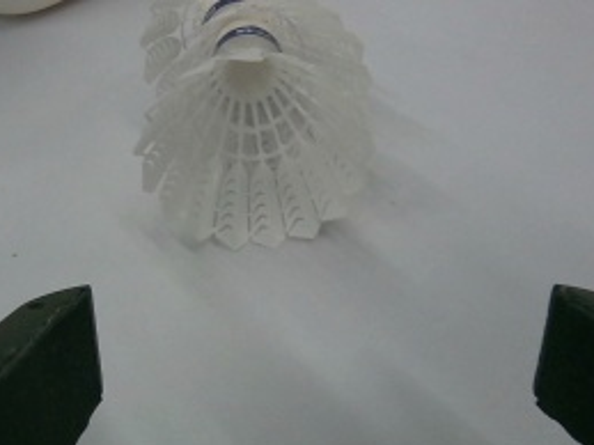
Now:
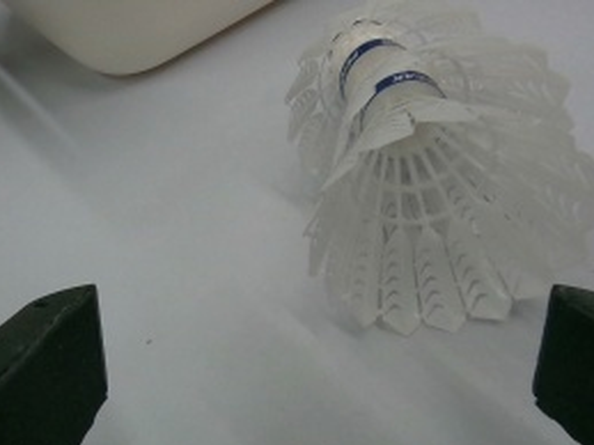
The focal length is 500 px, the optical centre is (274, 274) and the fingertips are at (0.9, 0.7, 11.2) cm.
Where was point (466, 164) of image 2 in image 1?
[294, 109]
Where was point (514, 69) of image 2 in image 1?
[330, 31]
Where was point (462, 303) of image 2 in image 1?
[283, 225]
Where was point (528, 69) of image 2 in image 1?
[338, 31]
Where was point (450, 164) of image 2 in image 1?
[284, 109]
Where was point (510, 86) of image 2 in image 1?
[330, 45]
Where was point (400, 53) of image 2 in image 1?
[247, 10]
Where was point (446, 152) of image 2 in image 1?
[280, 99]
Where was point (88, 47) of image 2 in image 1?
out of view
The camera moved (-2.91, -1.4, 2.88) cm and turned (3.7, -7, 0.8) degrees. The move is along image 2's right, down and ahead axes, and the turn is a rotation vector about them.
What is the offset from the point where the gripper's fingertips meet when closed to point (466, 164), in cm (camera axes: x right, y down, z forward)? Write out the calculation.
Same point in image 1: (294, 109)
Lens distortion: small
Corrected for the turn = (294, 109) rotated by (-3.7, 7, -0.8) degrees = (353, 142)
Shift in x = 353 - 466 = -113 px
Pixels from centre = 353 - 274 = 79 px
Depth = (focal length * move right - pixels from centre * move ahead) / shift = (500 * (-2.91) - 79 * 2.88) / (-113) = (-1455 - 227.52) / (-113) = -1682.52 / (-113) = 14.9 cm
Right of the camera = (x - centre x) * depth / focal length = (466 - 274) * 14.9 / 500 = 5.7 cm
Down from the camera = (y - centre y) * depth / focal length = (164 - 274) * 14.9 / 500 = -3.3 cm
From the fingertips = (right, down, depth) - fingertips = (5.7, -3.3, 14.9) - (0.9, 0.7, 11.2) = (4.8, -4.0, 3.7) cm
Is that point where the fingertips would close? no
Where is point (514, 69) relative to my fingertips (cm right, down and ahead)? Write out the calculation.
Same point in image 1: (330, 31)
Lens distortion: small
Corrected for the turn = (330, 31) rotated by (-3.7, 7, -0.8) degrees = (387, 64)
Shift in x = 387 - 514 = -127 px
Pixels from centre = 387 - 274 = 113 px
Depth = (focal length * move right - pixels from centre * move ahead) / shift = (500 * (-2.91) - 113 * 2.88) / (-127) = (-1455 - 325.44) / (-127) = -1780.44 / (-127) = 14.0 cm
Right of the camera = (x - centre x) * depth / focal length = (514 - 274) * 14.0 / 500 = 6.7 cm
Down from the camera = (y - centre y) * depth / focal length = (69 - 274) * 14.0 / 500 = -5.7 cm
From the fingertips = (right, down, depth) - fingertips = (6.7, -5.7, 14.0) - (0.9, 0.7, 11.2) = (5.8, -6.4, 2.8) cm
Is that point where the fingertips would close? no
